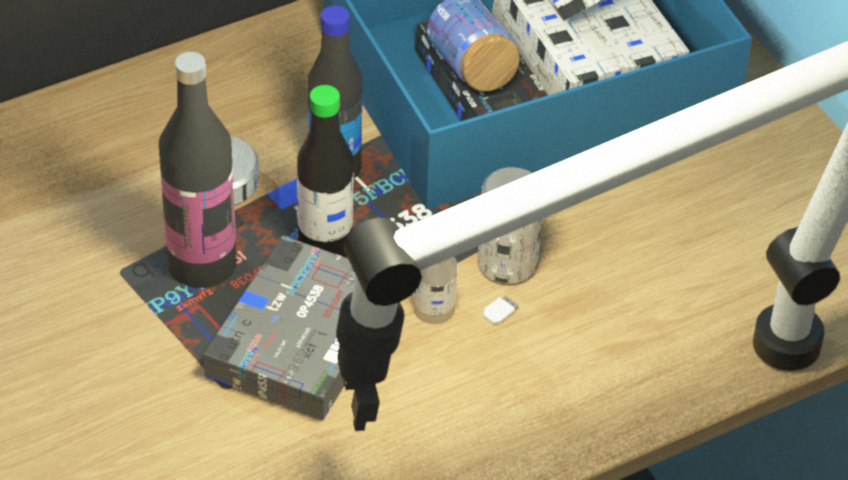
> In this photo, does the bottle at (436,293) lie less than 1.3 metres from the point the shot was taken from?
A. Yes
B. No
B
> Estimate depth: the plug at (500,310).
A. 5.16 metres
B. 9.90 metres
C. 2.69 metres
C
> What is the distance between the camera and the box at (286,330)?
A. 1.66 metres
B. 2.63 metres
B
> Pixel (807,118) from the plug at (500,310), distance?
A. 1.04 metres
B. 0.48 metres
B
> depth from camera for pixel (96,429)
A. 2.58 metres
B. 0.79 metres
C. 1.17 metres
D. 1.74 metres
A
> Checking: how far is pixel (545,86) from my camera right now?
A. 2.91 metres
B. 1.76 metres
C. 0.65 metres
D. 1.07 metres
A
